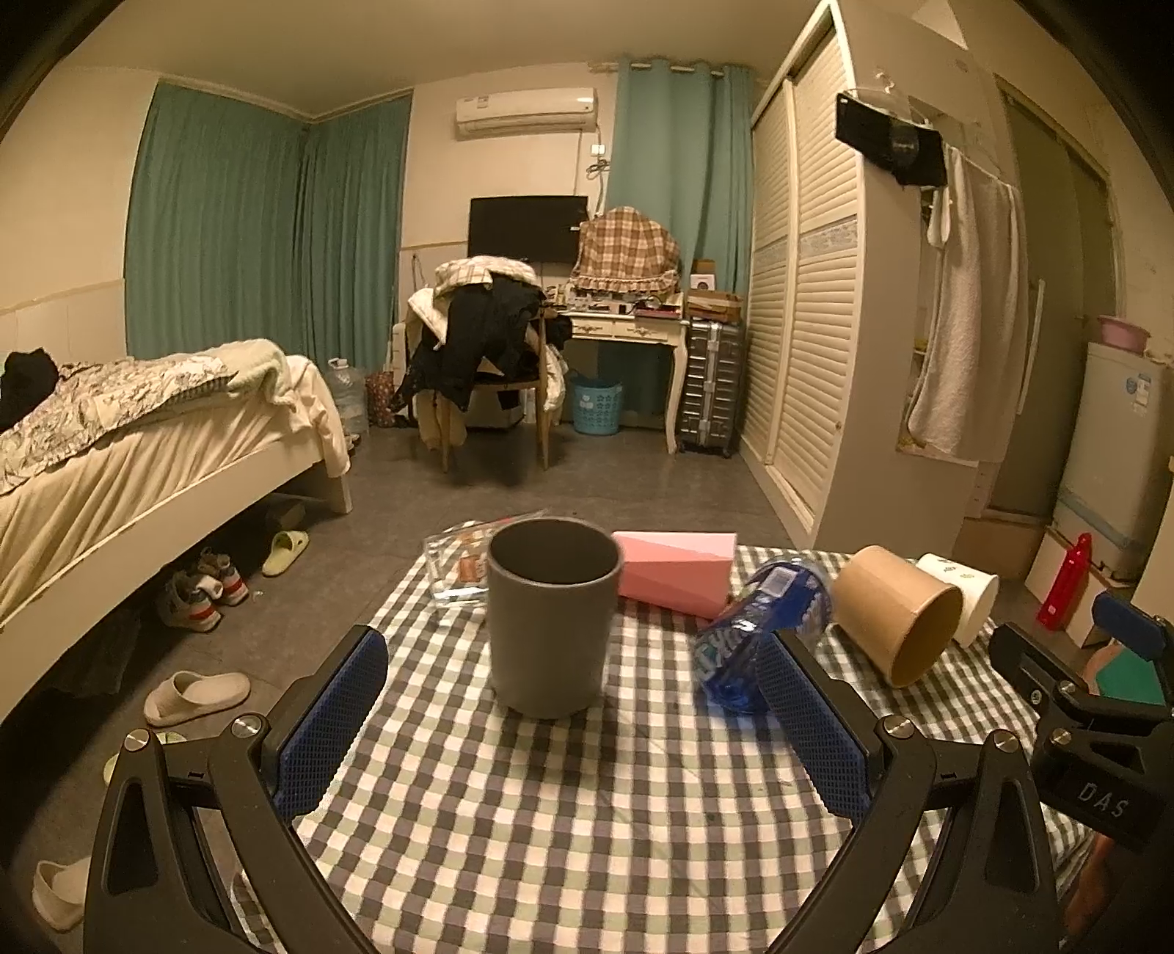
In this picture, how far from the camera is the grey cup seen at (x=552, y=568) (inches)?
Approximately 10.2 in

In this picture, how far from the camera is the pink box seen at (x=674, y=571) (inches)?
Approximately 12.5 in

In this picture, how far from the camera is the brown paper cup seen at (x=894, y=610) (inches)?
Approximately 9.5 in

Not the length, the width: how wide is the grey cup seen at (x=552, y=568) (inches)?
Approximately 2.5 in

